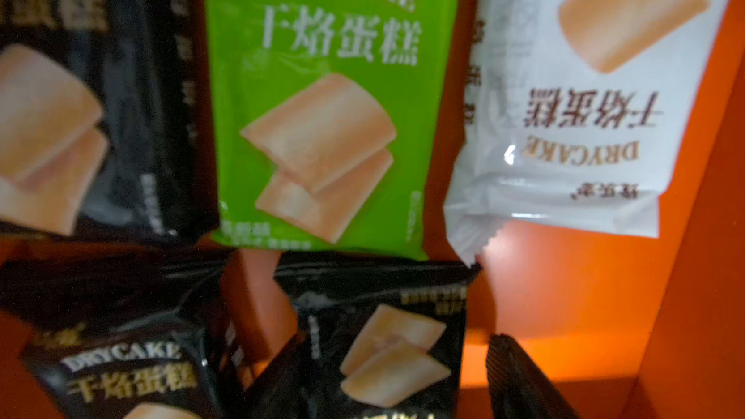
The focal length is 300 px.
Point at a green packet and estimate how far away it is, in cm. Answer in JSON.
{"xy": [331, 1], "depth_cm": 5.3}
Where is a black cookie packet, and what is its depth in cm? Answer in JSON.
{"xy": [131, 355], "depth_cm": 7.2}
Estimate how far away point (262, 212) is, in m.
0.062
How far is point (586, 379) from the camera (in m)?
0.103
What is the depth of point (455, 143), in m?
0.073
